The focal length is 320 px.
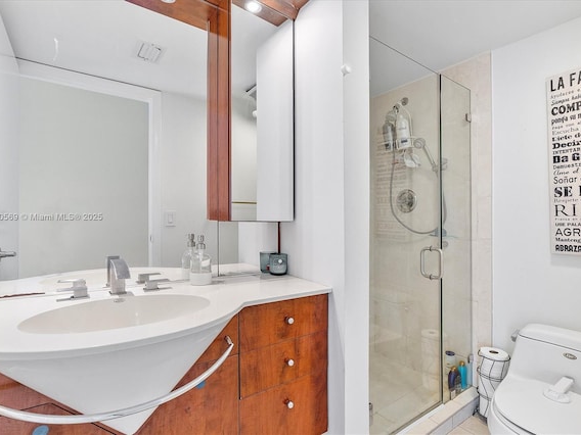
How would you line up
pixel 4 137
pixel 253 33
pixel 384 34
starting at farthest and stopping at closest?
pixel 384 34 > pixel 253 33 > pixel 4 137

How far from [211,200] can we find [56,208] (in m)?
0.56

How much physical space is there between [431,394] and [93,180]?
1.99 m

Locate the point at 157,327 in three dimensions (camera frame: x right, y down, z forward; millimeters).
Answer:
(-344, 284, 833)

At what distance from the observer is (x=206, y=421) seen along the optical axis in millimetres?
1016

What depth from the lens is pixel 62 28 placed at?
1.19 m

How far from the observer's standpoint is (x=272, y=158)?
1.50 m

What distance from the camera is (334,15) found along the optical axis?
1286mm

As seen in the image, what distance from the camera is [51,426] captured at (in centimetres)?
81

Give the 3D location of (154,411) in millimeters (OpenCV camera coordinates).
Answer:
(-391, 561, 934)

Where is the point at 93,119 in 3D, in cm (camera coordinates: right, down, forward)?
(-75, -37, 124)

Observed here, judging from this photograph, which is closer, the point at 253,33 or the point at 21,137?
the point at 21,137

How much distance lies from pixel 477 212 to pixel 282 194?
1.35m

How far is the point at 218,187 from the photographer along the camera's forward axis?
1.45 meters

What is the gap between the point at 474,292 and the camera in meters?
2.03

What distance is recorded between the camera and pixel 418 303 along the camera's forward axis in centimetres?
174

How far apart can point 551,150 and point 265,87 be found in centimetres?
157

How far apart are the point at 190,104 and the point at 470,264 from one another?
6.26ft

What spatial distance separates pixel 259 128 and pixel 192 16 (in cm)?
54

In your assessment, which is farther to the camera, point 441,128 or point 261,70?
point 441,128

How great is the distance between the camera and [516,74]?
186 centimetres

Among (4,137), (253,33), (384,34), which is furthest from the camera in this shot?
(384,34)

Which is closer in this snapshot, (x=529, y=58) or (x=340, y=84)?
(x=340, y=84)
